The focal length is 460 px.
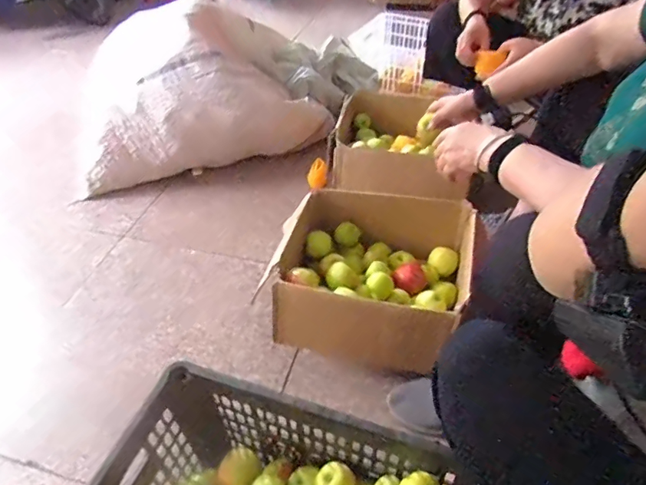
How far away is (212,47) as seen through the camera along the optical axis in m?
1.344

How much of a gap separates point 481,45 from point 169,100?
93.1 centimetres

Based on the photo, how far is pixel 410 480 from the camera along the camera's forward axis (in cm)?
59.9

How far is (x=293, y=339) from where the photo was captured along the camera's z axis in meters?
0.948

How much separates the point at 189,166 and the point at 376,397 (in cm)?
93.9

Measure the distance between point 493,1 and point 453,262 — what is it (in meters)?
0.925

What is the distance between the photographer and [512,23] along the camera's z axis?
145.6 centimetres

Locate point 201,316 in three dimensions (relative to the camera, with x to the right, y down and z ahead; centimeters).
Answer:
(-26.4, 16.1, 100.2)

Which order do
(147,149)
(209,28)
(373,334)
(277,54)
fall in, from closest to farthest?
(373,334), (209,28), (147,149), (277,54)

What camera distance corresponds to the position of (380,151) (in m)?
1.239

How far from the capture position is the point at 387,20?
212.7 cm

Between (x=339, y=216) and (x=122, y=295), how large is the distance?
1.864 ft

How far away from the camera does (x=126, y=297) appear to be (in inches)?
41.91

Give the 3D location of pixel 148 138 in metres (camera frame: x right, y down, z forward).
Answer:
(-0.547, -0.326, 1.443)

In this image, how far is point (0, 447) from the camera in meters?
0.904

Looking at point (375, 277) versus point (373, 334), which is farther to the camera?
point (375, 277)

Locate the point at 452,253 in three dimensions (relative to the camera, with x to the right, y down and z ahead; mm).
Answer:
(313, 27, 1116)

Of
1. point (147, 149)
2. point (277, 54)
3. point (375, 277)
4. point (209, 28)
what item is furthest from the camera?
point (277, 54)

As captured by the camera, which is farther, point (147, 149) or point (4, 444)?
point (147, 149)

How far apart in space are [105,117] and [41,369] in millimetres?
789

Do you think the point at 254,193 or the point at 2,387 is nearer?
the point at 2,387

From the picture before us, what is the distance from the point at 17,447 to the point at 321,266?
71.3 cm

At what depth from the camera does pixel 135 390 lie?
955 mm
